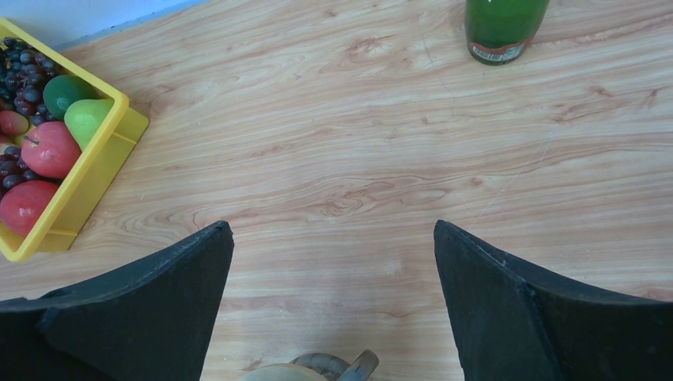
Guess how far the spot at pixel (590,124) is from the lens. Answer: 0.313 m
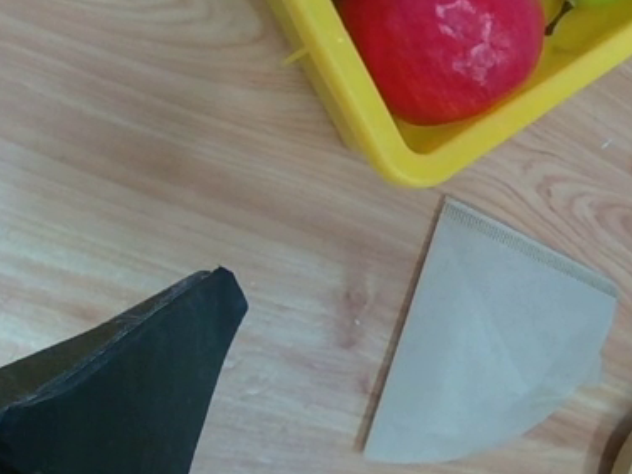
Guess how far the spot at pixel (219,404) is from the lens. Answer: 0.296 m
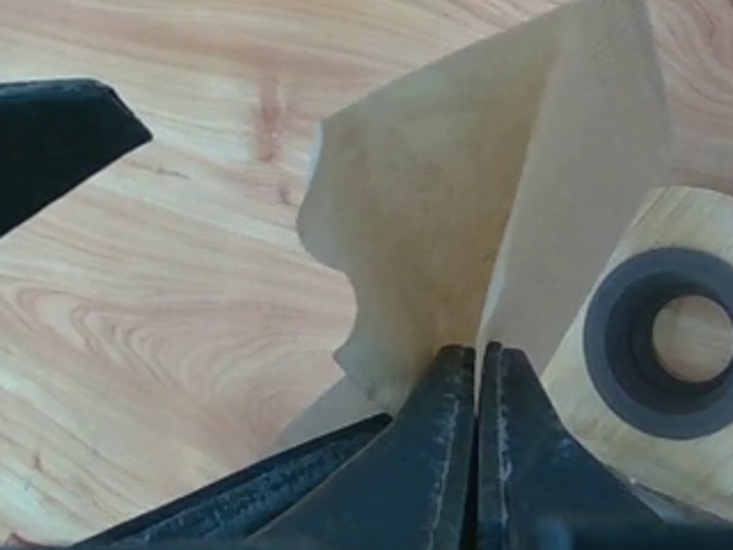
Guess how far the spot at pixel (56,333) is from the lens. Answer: 0.517 m
